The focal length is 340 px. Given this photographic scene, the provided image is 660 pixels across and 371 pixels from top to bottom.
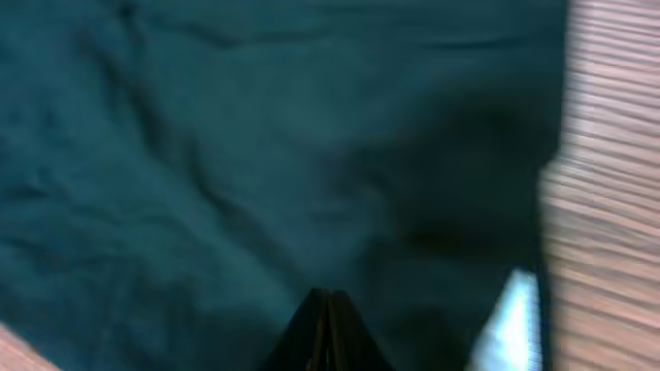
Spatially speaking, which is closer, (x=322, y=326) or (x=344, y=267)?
(x=322, y=326)

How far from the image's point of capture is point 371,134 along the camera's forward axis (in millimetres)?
150

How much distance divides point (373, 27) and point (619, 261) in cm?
13.8

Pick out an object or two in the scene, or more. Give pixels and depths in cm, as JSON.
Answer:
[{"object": "white label", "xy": [512, 315], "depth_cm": 13.8}]

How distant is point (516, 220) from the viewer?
0.136 m

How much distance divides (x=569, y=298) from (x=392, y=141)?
0.315ft

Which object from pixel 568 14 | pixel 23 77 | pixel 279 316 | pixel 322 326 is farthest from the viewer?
pixel 23 77

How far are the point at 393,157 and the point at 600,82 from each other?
0.271 ft

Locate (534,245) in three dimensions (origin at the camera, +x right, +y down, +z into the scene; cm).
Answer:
(8.4, 2.5, 13.5)

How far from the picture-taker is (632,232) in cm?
12.7

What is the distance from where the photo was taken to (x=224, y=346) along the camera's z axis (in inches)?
6.89

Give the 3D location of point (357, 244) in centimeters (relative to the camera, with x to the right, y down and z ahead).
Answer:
(1.4, 2.8, 15.3)

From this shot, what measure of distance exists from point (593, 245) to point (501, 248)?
3.4 centimetres

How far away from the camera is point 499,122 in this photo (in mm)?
136

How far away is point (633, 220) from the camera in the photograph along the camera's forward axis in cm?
12.6

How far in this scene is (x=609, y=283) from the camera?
13.0cm

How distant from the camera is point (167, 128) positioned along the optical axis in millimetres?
180
